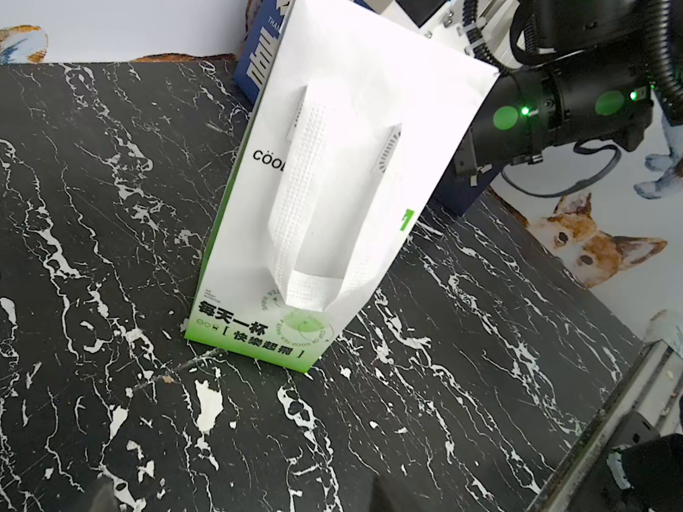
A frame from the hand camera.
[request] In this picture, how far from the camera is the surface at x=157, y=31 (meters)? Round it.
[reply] Around 0.58 meters.
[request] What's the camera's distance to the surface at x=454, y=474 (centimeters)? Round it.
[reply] The surface at x=454, y=474 sits about 41 centimeters away.
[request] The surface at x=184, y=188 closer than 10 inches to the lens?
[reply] No.
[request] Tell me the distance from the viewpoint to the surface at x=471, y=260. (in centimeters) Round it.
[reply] It's about 65 centimeters away.
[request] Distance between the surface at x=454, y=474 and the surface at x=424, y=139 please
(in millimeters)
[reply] It's about 313 millimeters.
